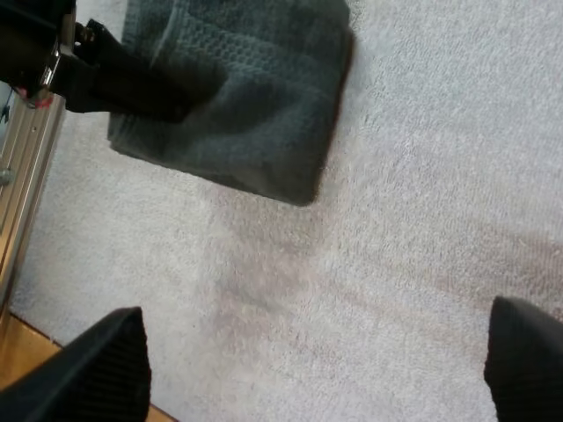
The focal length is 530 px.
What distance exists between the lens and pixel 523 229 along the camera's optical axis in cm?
32.3

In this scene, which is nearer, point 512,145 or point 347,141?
point 512,145

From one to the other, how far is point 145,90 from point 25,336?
14.40 inches

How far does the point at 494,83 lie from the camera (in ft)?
1.14

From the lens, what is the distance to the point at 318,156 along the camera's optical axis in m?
0.39

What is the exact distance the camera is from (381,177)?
37.7cm

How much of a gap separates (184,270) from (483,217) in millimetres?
248

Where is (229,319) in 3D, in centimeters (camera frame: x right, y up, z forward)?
(-4.7, -8.0, 42.7)

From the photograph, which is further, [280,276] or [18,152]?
[18,152]

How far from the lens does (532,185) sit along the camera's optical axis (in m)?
0.32

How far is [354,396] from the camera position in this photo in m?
0.36

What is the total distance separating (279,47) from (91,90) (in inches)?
4.71

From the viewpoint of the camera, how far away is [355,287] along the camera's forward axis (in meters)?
0.37

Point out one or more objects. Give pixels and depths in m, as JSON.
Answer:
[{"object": "metal rail", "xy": [22, 167], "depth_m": 0.586}, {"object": "folded towel", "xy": [246, 105], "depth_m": 0.343}]

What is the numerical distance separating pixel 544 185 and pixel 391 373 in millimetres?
151

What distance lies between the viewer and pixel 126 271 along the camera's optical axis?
0.50 metres

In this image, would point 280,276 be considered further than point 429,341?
Yes

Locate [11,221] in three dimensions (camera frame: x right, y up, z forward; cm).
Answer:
(-29.6, -0.3, 57.9)
